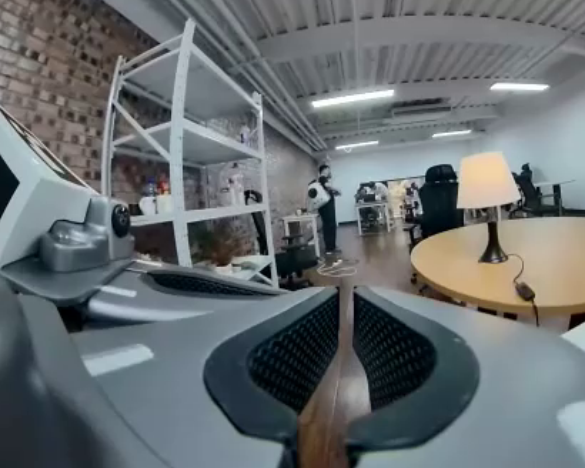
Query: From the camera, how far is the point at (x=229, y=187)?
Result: 1.50 m
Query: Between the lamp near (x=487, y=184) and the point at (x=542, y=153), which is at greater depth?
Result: the point at (x=542, y=153)
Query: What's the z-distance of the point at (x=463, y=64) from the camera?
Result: 2.10 m
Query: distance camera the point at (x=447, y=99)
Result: 3.31 m
